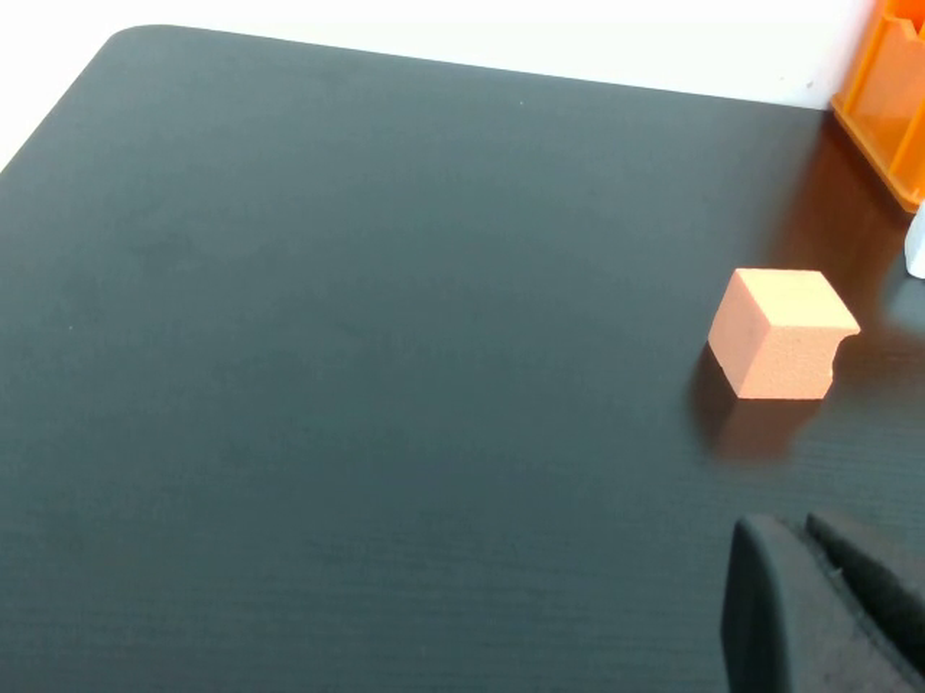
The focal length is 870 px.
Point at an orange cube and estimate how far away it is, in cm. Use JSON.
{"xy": [782, 324], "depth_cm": 31.8}
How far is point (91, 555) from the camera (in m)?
0.250
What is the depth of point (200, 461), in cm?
28.1
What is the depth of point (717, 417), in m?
0.330
